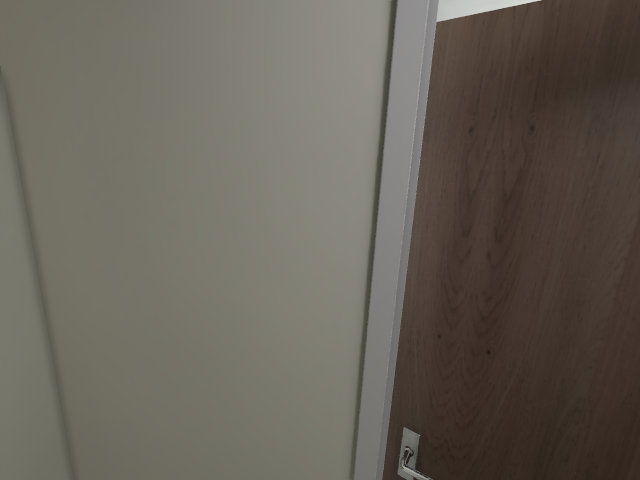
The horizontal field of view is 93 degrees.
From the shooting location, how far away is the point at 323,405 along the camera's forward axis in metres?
0.422

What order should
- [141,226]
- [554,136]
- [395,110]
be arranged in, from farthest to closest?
[554,136], [141,226], [395,110]

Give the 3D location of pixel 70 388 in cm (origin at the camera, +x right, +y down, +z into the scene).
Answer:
(-43.5, 25.9, 52.6)

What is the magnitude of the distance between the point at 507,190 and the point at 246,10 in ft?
1.683

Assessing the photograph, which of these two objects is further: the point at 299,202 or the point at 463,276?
the point at 463,276

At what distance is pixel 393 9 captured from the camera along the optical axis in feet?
0.993

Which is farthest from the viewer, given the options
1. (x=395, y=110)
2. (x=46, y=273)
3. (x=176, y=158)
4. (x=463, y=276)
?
(x=463, y=276)

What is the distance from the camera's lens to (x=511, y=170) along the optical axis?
553 mm

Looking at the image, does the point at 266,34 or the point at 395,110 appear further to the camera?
the point at 266,34

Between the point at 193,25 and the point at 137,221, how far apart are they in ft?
0.846

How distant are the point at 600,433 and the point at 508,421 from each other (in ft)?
0.473

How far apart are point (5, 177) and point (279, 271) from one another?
1.381 feet

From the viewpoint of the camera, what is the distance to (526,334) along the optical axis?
1.915 feet

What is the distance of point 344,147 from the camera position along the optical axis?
1.119 feet

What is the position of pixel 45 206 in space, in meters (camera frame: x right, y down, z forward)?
(-0.411, -0.050, 0.452)

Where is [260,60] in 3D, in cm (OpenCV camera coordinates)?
(-6.7, -20.2, 34.0)

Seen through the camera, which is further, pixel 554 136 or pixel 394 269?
pixel 554 136

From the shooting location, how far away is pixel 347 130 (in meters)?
0.337

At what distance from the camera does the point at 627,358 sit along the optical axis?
1.667 ft

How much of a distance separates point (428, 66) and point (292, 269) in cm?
27.9

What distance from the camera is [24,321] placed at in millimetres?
473

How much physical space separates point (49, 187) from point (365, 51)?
1.565ft

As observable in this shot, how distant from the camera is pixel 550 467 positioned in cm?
59.9
